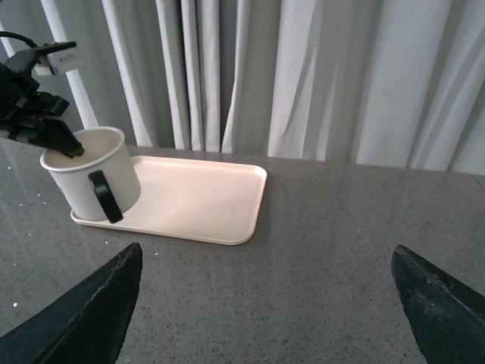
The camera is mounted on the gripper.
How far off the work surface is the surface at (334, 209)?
It's 0.0 cm up.
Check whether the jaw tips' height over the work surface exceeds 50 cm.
nope
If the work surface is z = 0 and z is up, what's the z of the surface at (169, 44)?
Its height is 23.5 cm.
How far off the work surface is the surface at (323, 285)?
Its height is 0.0 cm.
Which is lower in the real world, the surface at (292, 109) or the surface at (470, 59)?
The surface at (292, 109) is lower.
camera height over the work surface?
It's 31.7 cm up.
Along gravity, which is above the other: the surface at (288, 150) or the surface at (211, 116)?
It's the surface at (211, 116).
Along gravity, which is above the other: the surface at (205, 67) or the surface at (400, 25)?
It's the surface at (400, 25).
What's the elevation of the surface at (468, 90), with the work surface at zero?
It's 17.8 cm up.
